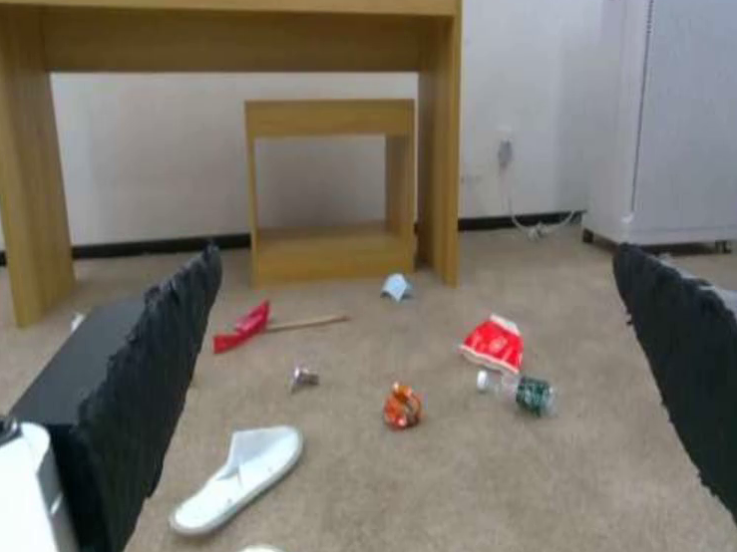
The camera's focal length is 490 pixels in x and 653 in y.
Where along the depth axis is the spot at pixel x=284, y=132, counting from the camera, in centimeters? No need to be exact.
~162 cm
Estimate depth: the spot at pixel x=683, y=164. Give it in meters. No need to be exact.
~1.83 m
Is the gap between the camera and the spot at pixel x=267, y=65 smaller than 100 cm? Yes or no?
no
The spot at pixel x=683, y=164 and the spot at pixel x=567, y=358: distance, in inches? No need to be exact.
~42 in
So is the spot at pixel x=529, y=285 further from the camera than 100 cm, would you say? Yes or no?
yes
